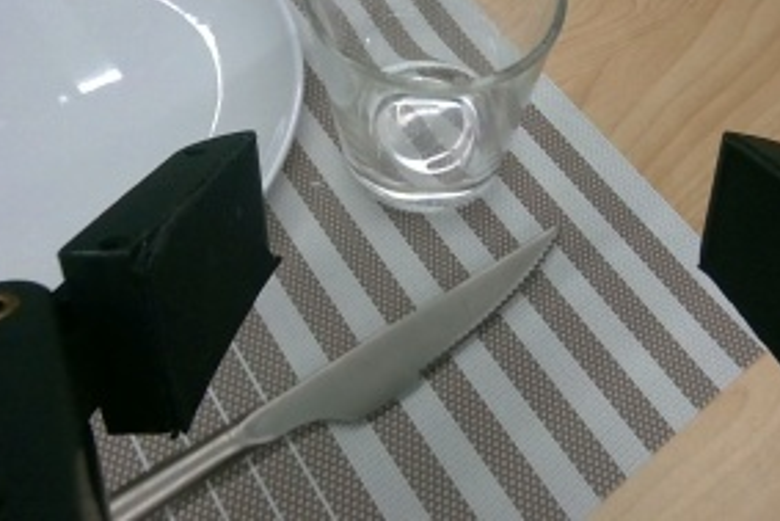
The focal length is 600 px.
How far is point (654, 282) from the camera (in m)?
0.222
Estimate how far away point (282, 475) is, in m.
0.183
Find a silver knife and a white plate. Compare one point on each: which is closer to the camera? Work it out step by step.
Silver knife: at (376, 373), depth ≈ 19.4 cm
White plate: at (84, 42), depth ≈ 24.8 cm
Depths: 19.4 < 24.8
Closer: silver knife
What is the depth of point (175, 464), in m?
0.176
